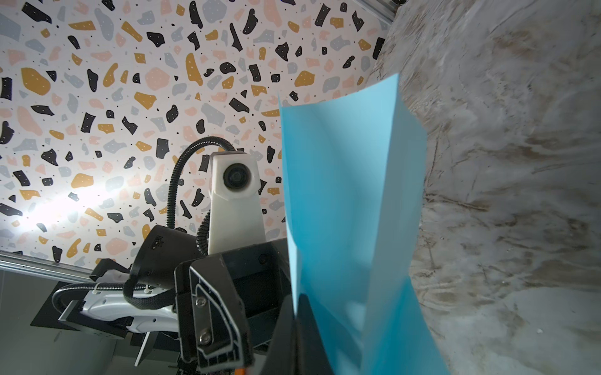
**closer to camera: the surface at (477, 314) or the surface at (144, 40)?**
The surface at (477, 314).

**So is the surface at (274, 121) further from the camera than 30 centimeters, would you say? Reply YES or NO.**
YES.

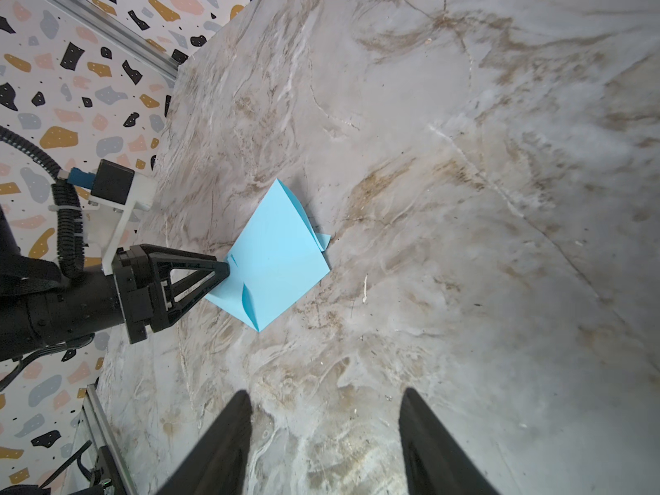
**closer to camera: the surface at (92, 375) or the surface at (249, 238)?**
The surface at (249, 238).

**So is the surface at (208, 300) further from the camera than 74 centimeters, would you say? Reply YES or NO.**
NO.

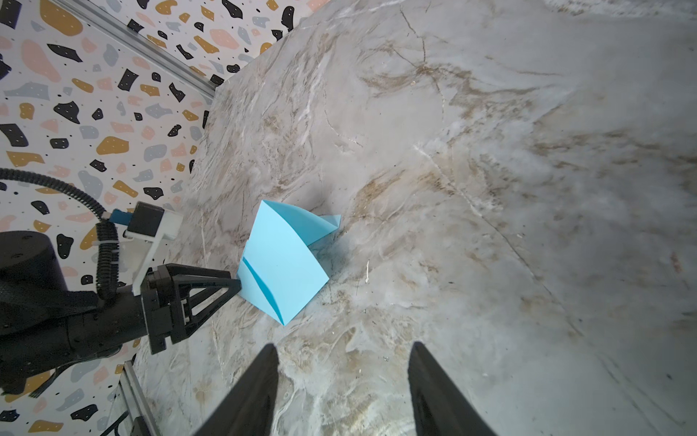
**closer to camera: the surface at (422, 176) or the surface at (77, 22)?**
The surface at (422, 176).

**So is the surface at (555, 370) further from the camera than 8.4 centimeters, would you say? Reply YES or NO.**
YES.

